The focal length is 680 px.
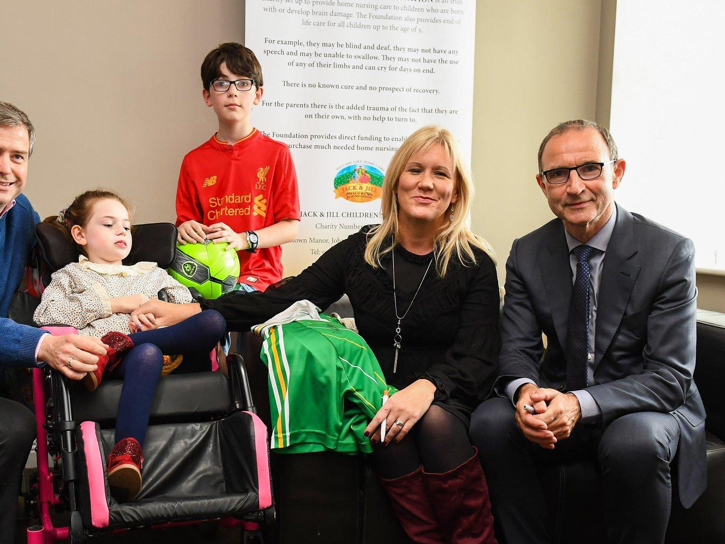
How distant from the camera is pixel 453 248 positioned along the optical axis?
2.25 metres

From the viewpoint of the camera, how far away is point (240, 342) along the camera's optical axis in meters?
2.58

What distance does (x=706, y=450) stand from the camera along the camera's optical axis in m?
2.10

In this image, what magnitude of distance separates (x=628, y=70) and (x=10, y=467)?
3385 mm

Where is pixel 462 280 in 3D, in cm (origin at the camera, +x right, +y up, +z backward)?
(32, -3, -220)

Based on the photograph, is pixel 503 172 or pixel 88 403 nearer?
pixel 88 403

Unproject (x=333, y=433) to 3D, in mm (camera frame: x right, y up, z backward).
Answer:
(-81, -452, -1901)

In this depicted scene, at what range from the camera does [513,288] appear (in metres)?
2.24

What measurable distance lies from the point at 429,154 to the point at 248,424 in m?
1.03

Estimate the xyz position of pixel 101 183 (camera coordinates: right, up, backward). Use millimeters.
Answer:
(-1272, 434, -3259)

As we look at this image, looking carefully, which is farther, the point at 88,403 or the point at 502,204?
the point at 502,204

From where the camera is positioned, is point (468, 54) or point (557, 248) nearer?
point (557, 248)

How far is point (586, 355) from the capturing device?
2.07m

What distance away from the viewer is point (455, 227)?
2286 mm

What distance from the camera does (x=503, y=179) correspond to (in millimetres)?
3895

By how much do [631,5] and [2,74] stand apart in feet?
10.4

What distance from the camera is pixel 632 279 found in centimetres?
205

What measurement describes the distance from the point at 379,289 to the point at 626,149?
2021mm

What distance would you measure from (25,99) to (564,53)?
2862mm

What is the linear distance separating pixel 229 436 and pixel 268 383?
0.65ft

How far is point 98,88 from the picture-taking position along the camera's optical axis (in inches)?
126

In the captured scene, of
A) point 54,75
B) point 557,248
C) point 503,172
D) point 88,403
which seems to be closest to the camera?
point 88,403

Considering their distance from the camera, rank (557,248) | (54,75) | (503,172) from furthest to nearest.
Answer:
(503,172) > (54,75) > (557,248)
